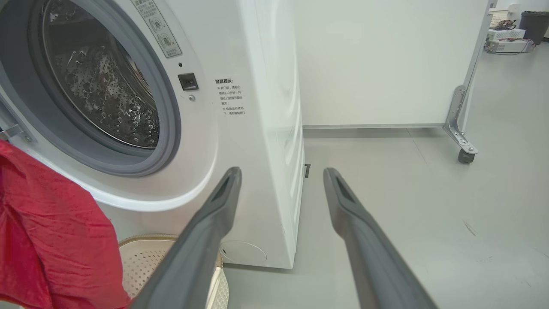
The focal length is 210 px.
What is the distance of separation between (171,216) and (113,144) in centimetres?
21.4

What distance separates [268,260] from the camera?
49.9 cm

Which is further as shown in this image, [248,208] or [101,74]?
[101,74]

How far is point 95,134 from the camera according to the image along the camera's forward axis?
1.498 ft

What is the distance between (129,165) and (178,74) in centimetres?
22.9

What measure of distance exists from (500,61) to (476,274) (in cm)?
223.4

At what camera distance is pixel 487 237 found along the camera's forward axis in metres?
0.52

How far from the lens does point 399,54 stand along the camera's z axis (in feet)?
2.40

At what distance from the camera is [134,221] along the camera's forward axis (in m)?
0.48

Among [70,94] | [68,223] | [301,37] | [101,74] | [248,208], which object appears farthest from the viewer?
[301,37]

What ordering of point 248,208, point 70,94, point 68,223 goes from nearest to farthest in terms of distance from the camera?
point 68,223
point 248,208
point 70,94

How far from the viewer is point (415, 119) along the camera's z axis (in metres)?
0.85

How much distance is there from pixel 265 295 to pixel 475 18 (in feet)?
3.42

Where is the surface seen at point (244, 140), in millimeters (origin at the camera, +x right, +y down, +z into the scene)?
(-40, -41, 296)

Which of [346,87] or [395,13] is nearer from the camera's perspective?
[395,13]

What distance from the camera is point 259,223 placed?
16.11 inches

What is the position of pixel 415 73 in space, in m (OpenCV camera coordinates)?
(0.530, -0.351, 0.754)

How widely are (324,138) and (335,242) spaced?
578 mm

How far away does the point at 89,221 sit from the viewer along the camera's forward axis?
258 millimetres

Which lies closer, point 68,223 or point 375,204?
point 68,223

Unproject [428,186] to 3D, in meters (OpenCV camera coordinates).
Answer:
(0.525, 0.059, 0.687)

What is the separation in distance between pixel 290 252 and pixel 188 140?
324 millimetres

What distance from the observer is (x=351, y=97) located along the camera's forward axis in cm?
84.9
